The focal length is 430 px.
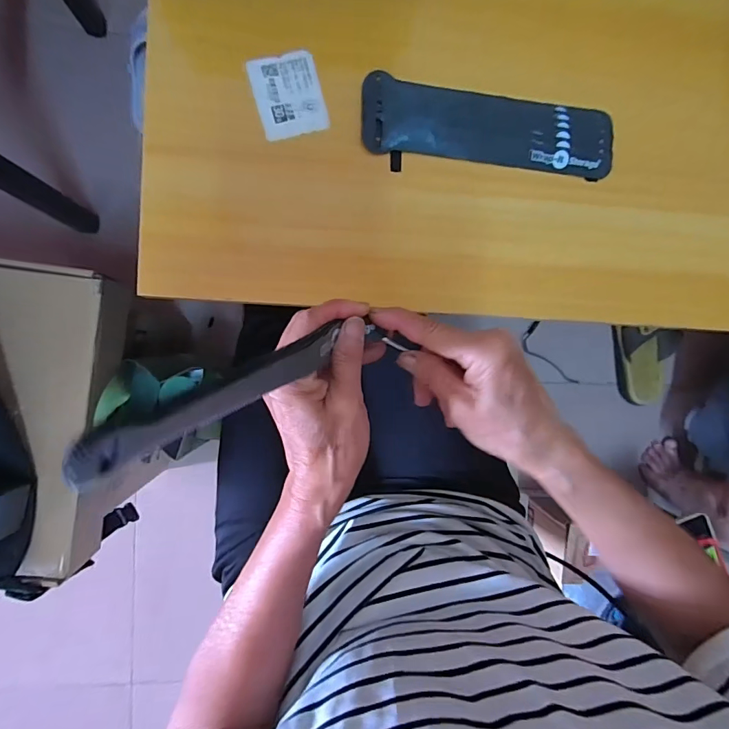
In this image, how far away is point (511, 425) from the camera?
24.8 cm

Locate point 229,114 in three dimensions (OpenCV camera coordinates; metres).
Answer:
(-0.097, -0.179, 0.305)

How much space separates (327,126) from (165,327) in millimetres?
440

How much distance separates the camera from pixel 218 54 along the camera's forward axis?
301 mm

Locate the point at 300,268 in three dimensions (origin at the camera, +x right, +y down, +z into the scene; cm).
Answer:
(-5.1, -7.5, 33.4)

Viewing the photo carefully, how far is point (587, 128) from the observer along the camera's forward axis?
335mm

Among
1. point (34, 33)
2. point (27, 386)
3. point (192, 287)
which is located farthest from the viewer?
point (34, 33)

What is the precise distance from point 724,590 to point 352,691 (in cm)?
24.6

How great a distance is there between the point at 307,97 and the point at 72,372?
35.2 cm

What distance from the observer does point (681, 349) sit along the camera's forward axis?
0.851 metres

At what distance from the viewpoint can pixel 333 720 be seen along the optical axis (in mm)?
227

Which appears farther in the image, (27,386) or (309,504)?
(27,386)

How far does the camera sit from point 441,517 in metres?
0.373

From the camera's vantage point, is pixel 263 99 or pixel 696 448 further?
pixel 696 448

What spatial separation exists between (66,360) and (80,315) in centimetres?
4.9

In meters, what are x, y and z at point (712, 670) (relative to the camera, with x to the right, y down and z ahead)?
(0.203, 0.179, 0.248)

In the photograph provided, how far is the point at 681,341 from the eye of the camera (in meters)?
0.847

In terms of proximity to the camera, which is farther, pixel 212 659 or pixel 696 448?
pixel 696 448

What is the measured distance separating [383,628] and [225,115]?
1.235 feet

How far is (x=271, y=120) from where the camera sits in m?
0.313

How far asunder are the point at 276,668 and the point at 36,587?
31.1 centimetres

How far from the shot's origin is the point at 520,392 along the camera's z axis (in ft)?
0.806

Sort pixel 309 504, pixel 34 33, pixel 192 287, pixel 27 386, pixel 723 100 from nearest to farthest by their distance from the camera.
pixel 309 504 < pixel 192 287 < pixel 723 100 < pixel 27 386 < pixel 34 33
